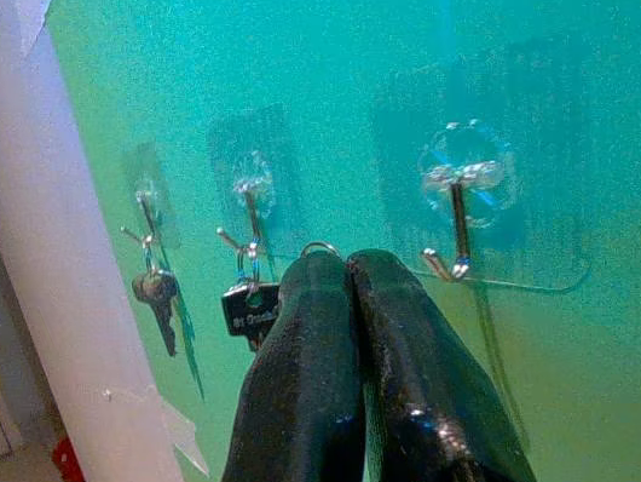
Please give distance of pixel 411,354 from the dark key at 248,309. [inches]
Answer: They're about 5 inches apart.
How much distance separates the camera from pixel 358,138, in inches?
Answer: The camera is 6 inches from pixel 358,138.
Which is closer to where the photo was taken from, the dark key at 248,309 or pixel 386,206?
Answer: pixel 386,206
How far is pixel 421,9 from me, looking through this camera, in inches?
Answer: Roughly 5 inches from the viewpoint.
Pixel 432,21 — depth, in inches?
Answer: About 5 inches.
